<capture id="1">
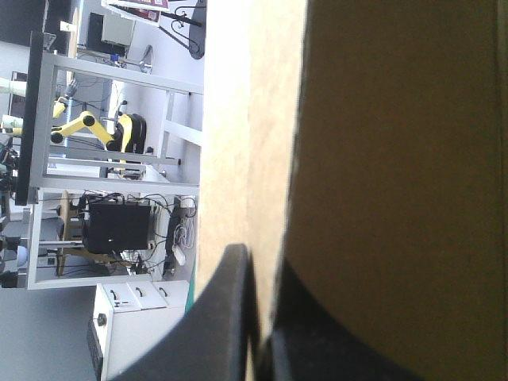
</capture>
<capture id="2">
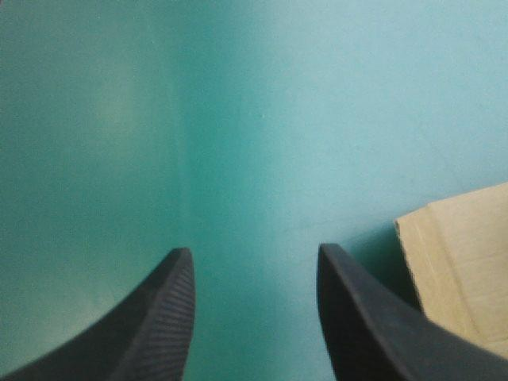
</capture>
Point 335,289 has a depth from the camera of 3.8 in.
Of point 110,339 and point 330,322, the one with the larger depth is point 330,322.
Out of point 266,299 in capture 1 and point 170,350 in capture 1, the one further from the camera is point 266,299 in capture 1.
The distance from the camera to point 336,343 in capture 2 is 3.9 in.
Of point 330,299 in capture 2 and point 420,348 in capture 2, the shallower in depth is point 420,348 in capture 2.
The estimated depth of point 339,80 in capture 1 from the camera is 3.9 in.
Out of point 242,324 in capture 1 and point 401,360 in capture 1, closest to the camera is point 242,324 in capture 1.
